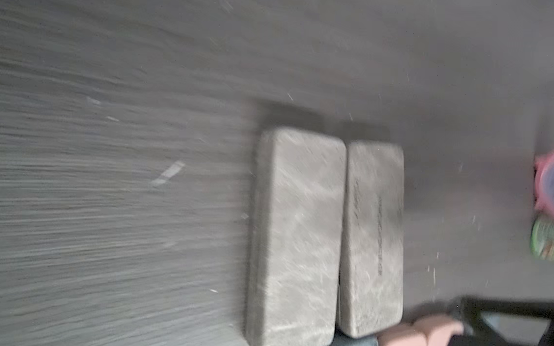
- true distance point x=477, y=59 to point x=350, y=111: 23 centimetres
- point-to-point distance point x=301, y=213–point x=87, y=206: 13 centimetres
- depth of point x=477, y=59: 42 centimetres
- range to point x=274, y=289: 23 centimetres
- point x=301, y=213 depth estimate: 24 centimetres
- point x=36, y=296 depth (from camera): 20 centimetres
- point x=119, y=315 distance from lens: 22 centimetres
